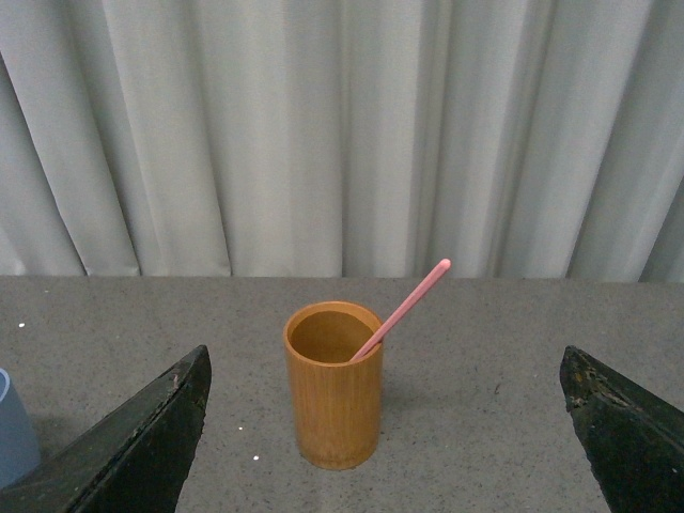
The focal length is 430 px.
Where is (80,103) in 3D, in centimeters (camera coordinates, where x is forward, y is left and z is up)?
(52.1, 32.4, 19.6)

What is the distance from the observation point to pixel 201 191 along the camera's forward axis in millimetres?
577

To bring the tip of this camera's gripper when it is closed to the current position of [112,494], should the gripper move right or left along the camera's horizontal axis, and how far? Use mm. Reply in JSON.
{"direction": "left", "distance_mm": 43}

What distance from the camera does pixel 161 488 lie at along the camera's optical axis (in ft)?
0.257

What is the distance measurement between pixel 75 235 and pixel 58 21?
272 millimetres

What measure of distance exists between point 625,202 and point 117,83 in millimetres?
722

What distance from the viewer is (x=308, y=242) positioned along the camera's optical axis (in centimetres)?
62.0

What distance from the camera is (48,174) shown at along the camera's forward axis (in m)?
0.547

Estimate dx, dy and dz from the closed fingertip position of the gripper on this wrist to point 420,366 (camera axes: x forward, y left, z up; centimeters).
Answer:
(38.8, -8.2, -9.8)

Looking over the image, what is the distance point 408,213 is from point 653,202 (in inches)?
13.82

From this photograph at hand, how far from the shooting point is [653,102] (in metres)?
0.554

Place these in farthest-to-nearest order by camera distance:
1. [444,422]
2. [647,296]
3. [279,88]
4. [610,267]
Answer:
[610,267]
[647,296]
[279,88]
[444,422]

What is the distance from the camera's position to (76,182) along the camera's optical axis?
0.556 metres

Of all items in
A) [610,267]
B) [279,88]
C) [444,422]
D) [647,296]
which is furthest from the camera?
[610,267]

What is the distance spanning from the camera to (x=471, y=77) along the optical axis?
546 mm

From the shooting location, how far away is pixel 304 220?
600 mm

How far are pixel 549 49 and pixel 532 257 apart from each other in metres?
0.300

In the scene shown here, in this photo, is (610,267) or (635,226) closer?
(635,226)

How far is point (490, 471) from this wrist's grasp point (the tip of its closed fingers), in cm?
34.4

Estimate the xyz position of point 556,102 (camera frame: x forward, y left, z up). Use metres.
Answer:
(0.565, -0.286, 0.214)

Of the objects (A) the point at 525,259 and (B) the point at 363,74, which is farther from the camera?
(A) the point at 525,259

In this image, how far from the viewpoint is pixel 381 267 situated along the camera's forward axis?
0.671 metres

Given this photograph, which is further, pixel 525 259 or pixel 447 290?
pixel 525 259

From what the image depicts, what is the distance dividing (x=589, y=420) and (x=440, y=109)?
54.5 centimetres

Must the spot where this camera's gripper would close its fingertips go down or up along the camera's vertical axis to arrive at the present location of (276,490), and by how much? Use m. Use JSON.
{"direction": "down", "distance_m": 0.174}

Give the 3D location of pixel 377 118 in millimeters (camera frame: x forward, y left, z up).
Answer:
(557, -46, 188)

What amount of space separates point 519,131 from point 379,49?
0.225 meters
